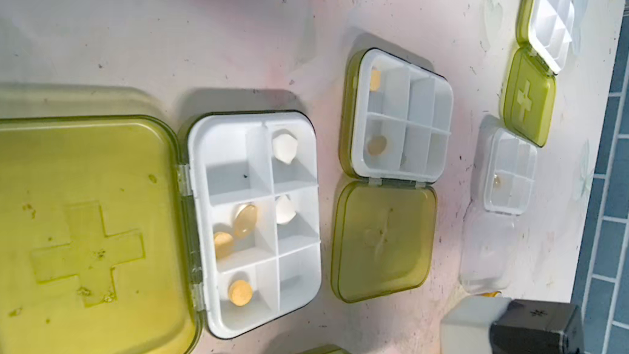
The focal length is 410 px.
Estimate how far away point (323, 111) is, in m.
0.23
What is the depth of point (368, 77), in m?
0.23
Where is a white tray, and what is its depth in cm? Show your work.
Position in the image: (238, 176)
Edge pixels: (249, 114), (260, 325)
Span in the image = sqrt((260 - 249)**2 + (325 - 114)**2) = 211 px
Physical span ~ 9.3 cm
Distance from the camera = focal length * physical span / span in the image = 410 * 9.3 / 211 = 18.1 cm
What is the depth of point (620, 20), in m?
0.60
